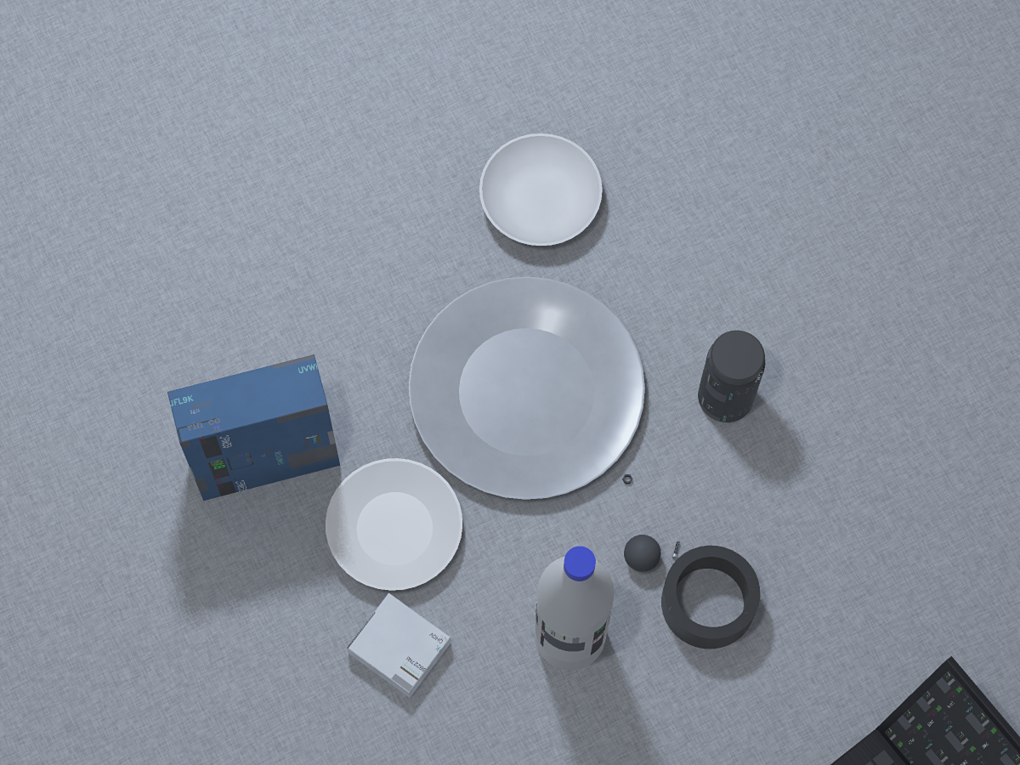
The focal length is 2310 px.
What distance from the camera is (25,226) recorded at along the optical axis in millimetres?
2613

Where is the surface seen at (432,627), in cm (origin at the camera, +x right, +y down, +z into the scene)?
(-8.2, 25.9, 243.3)

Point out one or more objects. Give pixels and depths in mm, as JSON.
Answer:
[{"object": "jar", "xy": [731, 376], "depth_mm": 2414}, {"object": "box", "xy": [255, 427], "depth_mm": 2333}]

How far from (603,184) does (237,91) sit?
43.8 centimetres

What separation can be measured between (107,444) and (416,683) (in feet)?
1.43

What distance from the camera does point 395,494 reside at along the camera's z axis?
2.51 metres

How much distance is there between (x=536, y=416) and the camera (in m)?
2.54

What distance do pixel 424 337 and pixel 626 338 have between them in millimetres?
223

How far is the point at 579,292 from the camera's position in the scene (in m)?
2.57

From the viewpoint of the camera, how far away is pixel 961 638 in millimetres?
2460

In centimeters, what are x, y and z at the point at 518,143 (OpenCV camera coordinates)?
(0.9, -27.2, 261.9)

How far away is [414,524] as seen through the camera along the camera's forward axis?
98.22 inches

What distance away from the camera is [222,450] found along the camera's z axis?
2.37 metres

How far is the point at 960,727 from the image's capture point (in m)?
2.29

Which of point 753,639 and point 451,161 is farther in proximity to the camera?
point 451,161

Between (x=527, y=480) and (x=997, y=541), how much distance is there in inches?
20.20

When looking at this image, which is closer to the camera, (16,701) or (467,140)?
(16,701)
